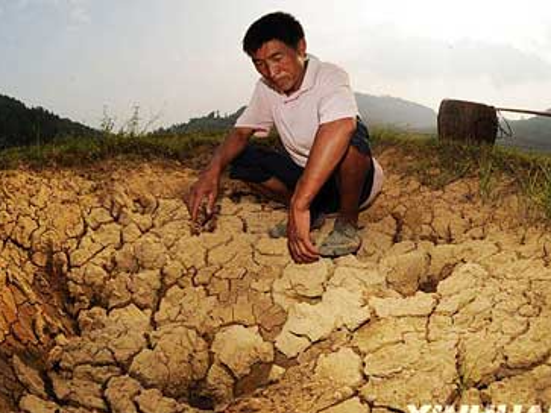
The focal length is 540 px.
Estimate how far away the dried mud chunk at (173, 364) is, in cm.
210.7
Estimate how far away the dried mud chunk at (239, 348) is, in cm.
210.7
